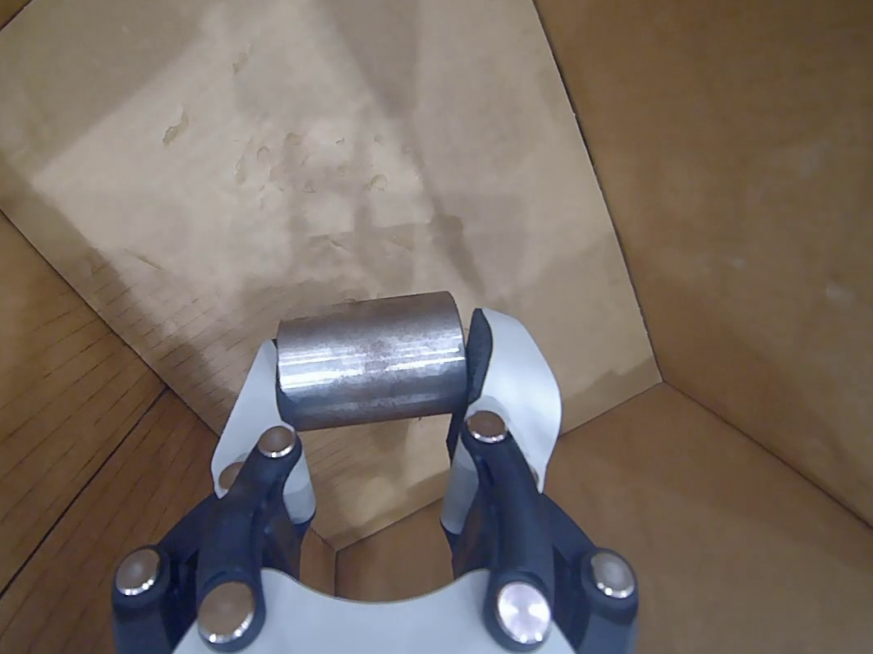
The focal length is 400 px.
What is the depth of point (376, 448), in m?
0.215
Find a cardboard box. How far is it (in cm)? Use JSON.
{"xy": [742, 136], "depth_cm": 9.5}
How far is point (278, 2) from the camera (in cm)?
13.7
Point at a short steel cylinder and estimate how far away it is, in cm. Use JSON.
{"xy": [363, 382], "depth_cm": 10.3}
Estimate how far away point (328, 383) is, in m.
0.104
